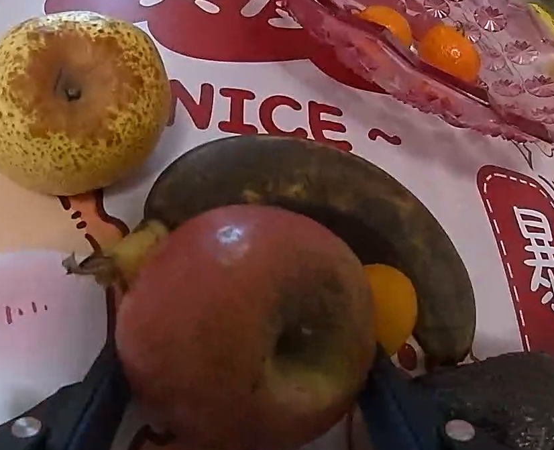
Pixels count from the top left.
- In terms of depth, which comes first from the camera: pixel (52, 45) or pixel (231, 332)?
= pixel (231, 332)
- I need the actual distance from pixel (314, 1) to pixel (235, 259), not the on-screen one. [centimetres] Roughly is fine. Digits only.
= 11
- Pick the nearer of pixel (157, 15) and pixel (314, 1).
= pixel (314, 1)
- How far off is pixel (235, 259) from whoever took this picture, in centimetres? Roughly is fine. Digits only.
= 8
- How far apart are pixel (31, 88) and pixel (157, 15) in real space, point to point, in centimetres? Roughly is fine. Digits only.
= 14
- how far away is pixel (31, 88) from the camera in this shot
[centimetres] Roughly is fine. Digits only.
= 10
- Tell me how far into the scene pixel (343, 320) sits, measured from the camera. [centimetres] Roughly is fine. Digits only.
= 9
